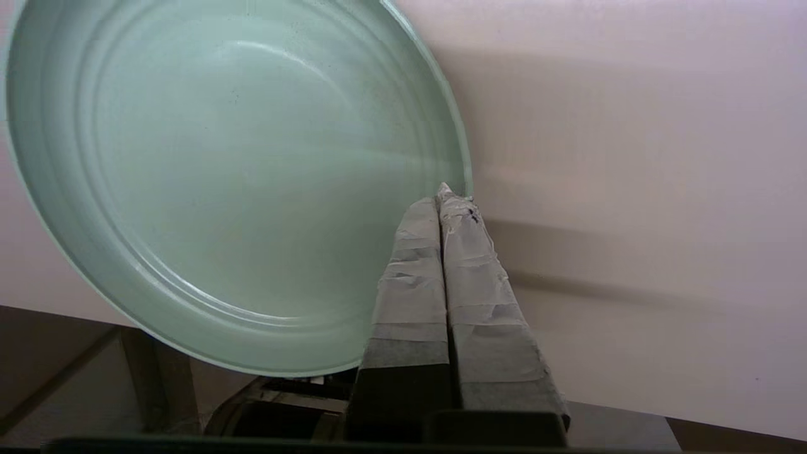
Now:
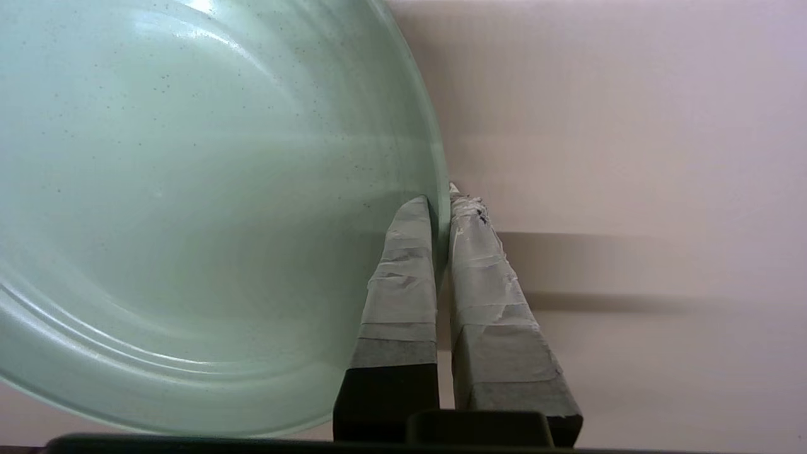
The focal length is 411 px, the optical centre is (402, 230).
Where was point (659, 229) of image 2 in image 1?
[647, 157]
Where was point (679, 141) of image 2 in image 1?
[669, 77]
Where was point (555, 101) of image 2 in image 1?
[569, 32]
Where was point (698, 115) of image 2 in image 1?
[686, 55]
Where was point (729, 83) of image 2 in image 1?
[714, 29]
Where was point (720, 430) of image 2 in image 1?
[689, 362]
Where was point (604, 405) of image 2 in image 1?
[588, 324]
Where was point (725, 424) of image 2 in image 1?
[694, 355]
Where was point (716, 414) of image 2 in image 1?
[686, 344]
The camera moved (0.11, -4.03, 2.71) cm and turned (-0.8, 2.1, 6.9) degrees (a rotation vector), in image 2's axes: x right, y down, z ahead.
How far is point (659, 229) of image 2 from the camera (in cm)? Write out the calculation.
In image 1: (647, 157)
Lens distortion: small
With the camera's turn undone = (647, 157) rotated by (0.8, -2.1, -6.9) degrees = (617, 125)
Shift in y = 125 - 229 = -104 px
Pixels from centre = 125 - 230 = -105 px
Depth = (focal length * move down - pixels from centre * move ahead) / shift = (411 * (-4.03) - (-105) * 2.71) / (-104) = (-1656.33 - (-284.55)) / (-104) = -1371.78 / (-104) = 13.2 cm
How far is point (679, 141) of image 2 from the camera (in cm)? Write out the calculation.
In image 1: (669, 77)
Lens distortion: small
With the camera's turn undone = (669, 77) rotated by (0.8, -2.1, -6.9) degrees = (629, 44)
Shift in y = 44 - 141 = -97 px
Pixels from centre = 44 - 230 = -186 px
Depth = (focal length * move down - pixels from centre * move ahead) / shift = (411 * (-4.03) - (-186) * 2.71) / (-97) = (-1656.33 - (-504.06)) / (-97) = -1152.27 / (-97) = 11.9 cm
